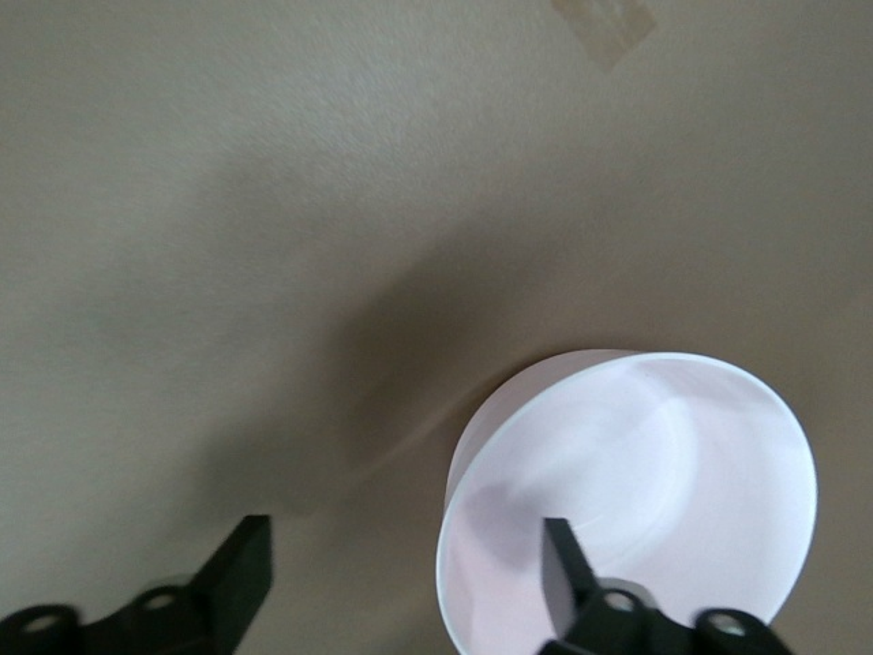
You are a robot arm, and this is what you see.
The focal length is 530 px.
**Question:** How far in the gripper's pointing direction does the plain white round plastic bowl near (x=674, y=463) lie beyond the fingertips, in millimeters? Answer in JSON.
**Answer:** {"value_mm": 35}

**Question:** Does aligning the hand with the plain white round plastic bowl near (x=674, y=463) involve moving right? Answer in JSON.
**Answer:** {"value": true}

